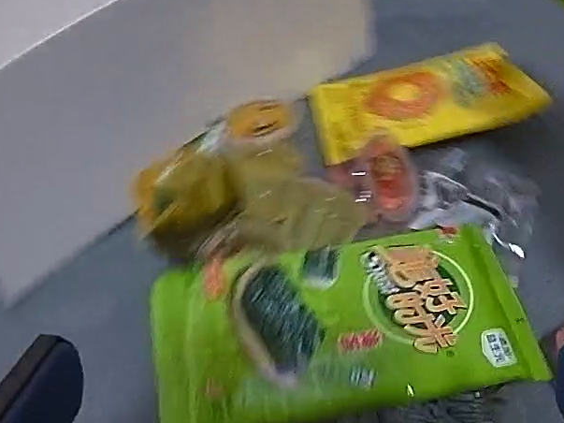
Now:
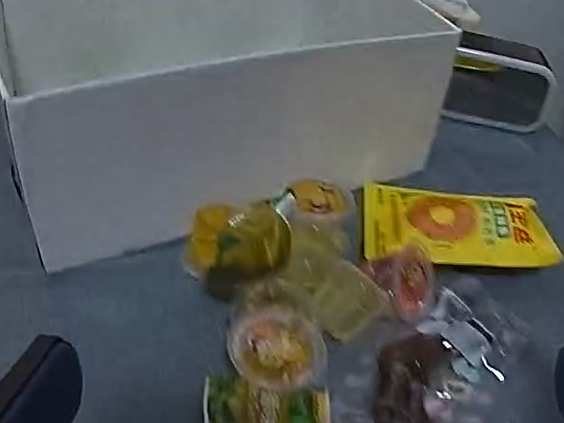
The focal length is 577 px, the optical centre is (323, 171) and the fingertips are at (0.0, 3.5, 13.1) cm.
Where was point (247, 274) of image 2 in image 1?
[195, 229]
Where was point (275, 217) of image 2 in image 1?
[208, 155]
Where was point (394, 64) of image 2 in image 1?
out of view
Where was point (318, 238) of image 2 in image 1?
[269, 162]
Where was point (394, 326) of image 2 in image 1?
[383, 231]
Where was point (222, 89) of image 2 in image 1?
[117, 36]
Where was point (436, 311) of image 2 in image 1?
[426, 199]
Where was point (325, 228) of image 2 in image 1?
[275, 149]
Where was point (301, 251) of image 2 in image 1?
[254, 183]
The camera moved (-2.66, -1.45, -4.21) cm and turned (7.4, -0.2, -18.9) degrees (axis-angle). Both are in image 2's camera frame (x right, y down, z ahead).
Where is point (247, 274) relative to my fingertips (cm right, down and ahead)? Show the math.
Same point in image 1: (195, 229)
Lens distortion: small
With the camera's turn undone = (195, 229) rotated by (-7.4, 0.2, 18.9) degrees = (171, 259)
Disparity in x = 171 - 247 = -76 px
Pixels from centre = 171 - 323 = -152 px
Depth = (focal length * move right - pixels from centre * move ahead) / disparity = (577 * (-2.66) - (-152) * (-4.21)) / (-76) = (-1534.82 - 639.92) / (-76) = -2174.74 / (-76) = 28.6 cm
Right of the camera = (x - centre x) * depth / focal length = (247 - 323) * 28.6 / 577 = -3.8 cm
Down from the camera = (y - centre y) * depth / focal length = (274 - 171) * 28.6 / 577 = 5.1 cm
From the fingertips = (right, down, depth) - fingertips = (-3.8, 5.1, 28.6) - (0.0, 3.5, 13.1) = (-3.8, 1.6, 15.5) cm
If I closed now, would that point be between the fingertips? no
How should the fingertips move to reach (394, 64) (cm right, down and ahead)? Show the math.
Same point in image 1: out of view, so can't triangulate
Depth by eye: about 35.9 cm
Right of the camera: about 4.5 cm
Down from the camera: about -6.8 cm
From the fingertips = (right, down, depth) - fingertips = (4.5, -6.8, 35.9) - (0.0, 3.5, 13.1) = (4.5, -10.3, 22.8) cm
If I closed now, would that point be between the fingertips? no
